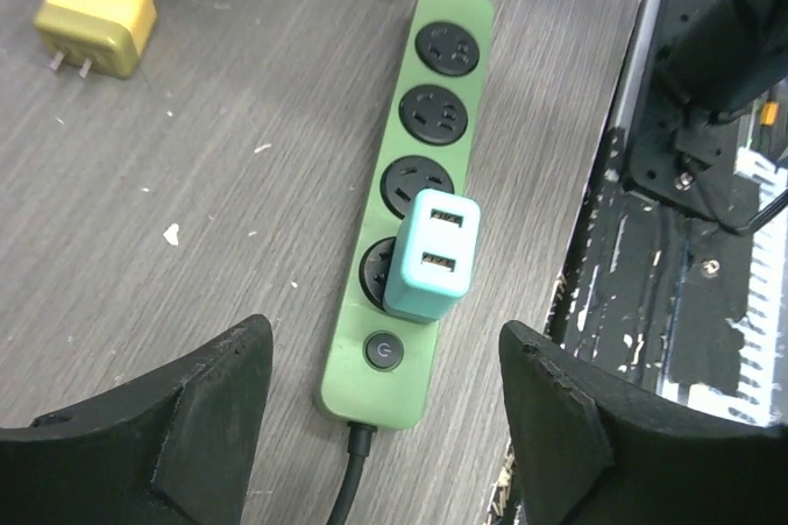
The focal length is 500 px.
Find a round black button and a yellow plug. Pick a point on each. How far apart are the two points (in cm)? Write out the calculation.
Round black button: pixel (383, 346), depth: about 21.4 cm
Yellow plug: pixel (96, 19), depth: about 23.8 cm
Offset across the image: about 20.6 cm
Depth offset = 23.8 - 21.4 = 2.4 cm
Total distance = sqrt(offset across the image^2 + depth offset^2) = sqrt(20.6^2 + 2.4^2) = 20.7 cm
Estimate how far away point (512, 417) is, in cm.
13.0
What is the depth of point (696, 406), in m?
0.27
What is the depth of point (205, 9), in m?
0.28
